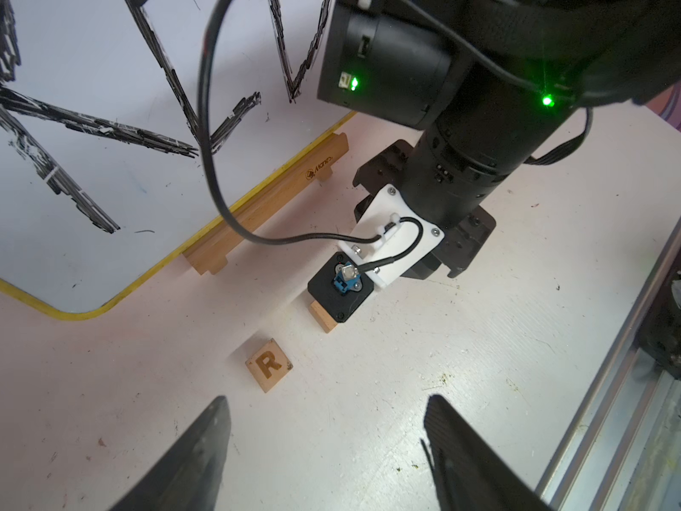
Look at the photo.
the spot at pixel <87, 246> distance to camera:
18.8 cm
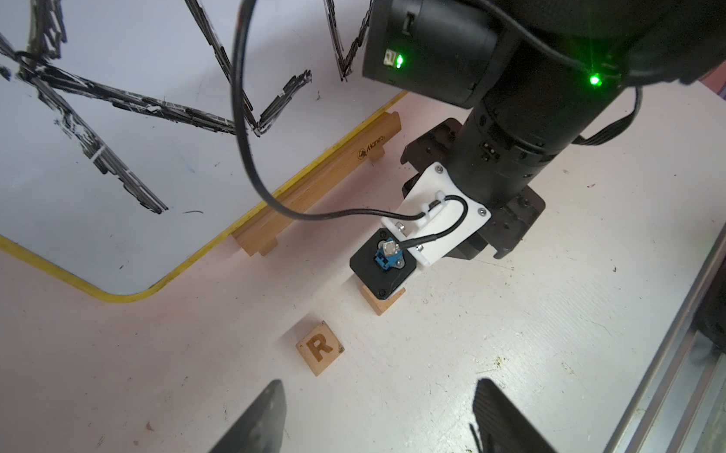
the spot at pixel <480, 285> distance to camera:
30.0 cm
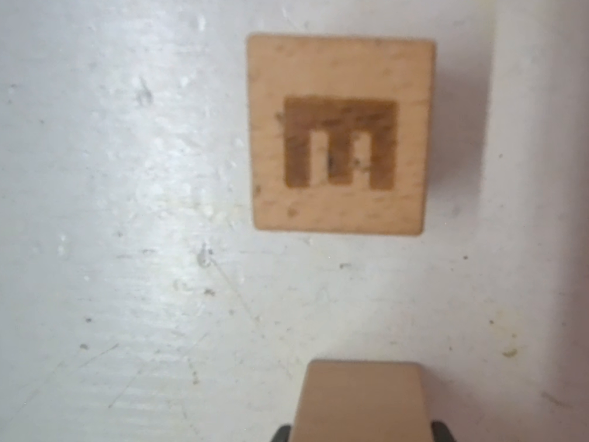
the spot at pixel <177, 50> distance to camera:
9.7 cm
